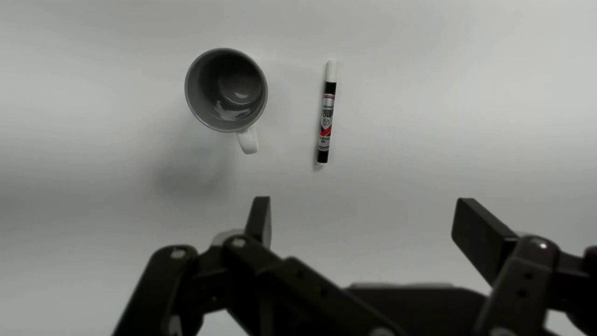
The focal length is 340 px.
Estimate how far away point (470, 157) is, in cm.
51.9
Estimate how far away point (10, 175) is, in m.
0.49
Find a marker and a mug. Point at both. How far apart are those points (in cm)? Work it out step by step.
Marker: at (332, 64), depth ≈ 46.2 cm
Mug: at (225, 80), depth ≈ 46.1 cm
Gap in the image plane ≈ 14.7 cm
Depth gap = 46.2 - 46.1 = 0.1 cm
Total distance = sqrt(gap in the image plane^2 + depth gap^2) = sqrt(14.7^2 + 0.1^2) = 14.7 cm
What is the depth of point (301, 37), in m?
0.46
